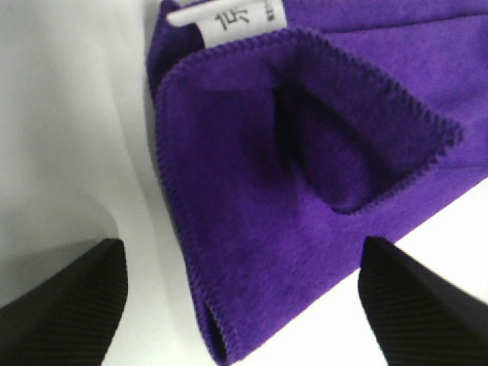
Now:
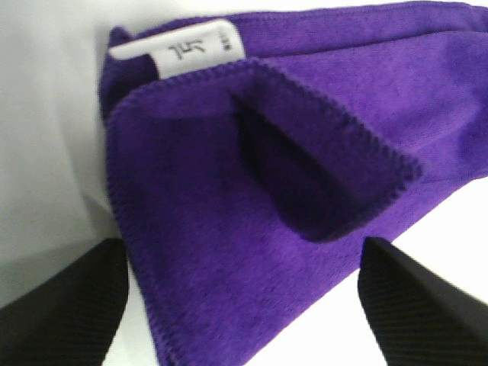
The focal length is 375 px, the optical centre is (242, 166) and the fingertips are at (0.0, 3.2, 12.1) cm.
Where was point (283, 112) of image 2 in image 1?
[324, 81]
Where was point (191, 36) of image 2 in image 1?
[237, 4]
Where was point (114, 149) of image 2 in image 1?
[163, 117]
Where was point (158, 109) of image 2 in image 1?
[203, 79]
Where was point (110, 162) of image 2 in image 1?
[159, 129]
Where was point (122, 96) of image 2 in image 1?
[170, 65]
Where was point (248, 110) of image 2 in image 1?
[288, 82]
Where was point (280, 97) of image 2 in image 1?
[322, 66]
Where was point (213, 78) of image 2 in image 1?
[258, 47]
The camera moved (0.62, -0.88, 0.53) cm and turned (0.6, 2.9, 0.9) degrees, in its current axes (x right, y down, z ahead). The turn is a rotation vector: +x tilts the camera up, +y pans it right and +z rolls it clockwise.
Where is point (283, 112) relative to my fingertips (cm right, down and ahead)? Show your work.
Same point in image 1: (324, 81)
Lens distortion: small
Corrected for the turn = (324, 81) rotated by (-0.6, -2.9, -0.9) degrees = (303, 85)
Parallax in y = 85 - 112 = -27 px
Pixels from centre = 85 - 166 = -81 px
Depth = (focal length * move down - pixels from centre * move ahead) / parallax = (375 * (-0.88) - (-81) * 0.53) / (-27) = (-330 - (-42.93)) / (-27) = -287.07 / (-27) = 10.6 cm
Right of the camera = (x - centre x) * depth / focal length = (283 - 242) * 10.6 / 375 = 1.2 cm
Down from the camera = (y - centre y) * depth / focal length = (112 - 166) * 10.6 / 375 = -1.5 cm
From the fingertips = (right, down, depth) - fingertips = (1.2, -1.5, 10.6) - (0.0, 3.2, 12.1) = (1.2, -4.7, -1.5) cm
Would closing now pinch that exact spot? no
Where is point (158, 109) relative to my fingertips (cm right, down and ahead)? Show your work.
Same point in image 1: (203, 79)
Lens distortion: small
Corrected for the turn = (203, 79) rotated by (-0.6, -2.9, -0.9) degrees = (182, 83)
Parallax in y = 83 - 109 = -26 px
Pixels from centre = 83 - 166 = -83 px
Depth = (focal length * move down - pixels from centre * move ahead) / parallax = (375 * (-0.88) - (-83) * 0.53) / (-26) = (-330 - (-43.99)) / (-26) = -286.01 / (-26) = 11.0 cm
Right of the camera = (x - centre x) * depth / focal length = (158 - 242) * 11.0 / 375 = -2.5 cm
Down from the camera = (y - centre y) * depth / focal length = (109 - 166) * 11.0 / 375 = -1.7 cm
From the fingertips = (right, down, depth) - fingertips = (-2.5, -1.7, 11.0) - (0.0, 3.2, 12.1) = (-2.5, -4.9, -1.1) cm
Would closing now pinch that exact spot? no
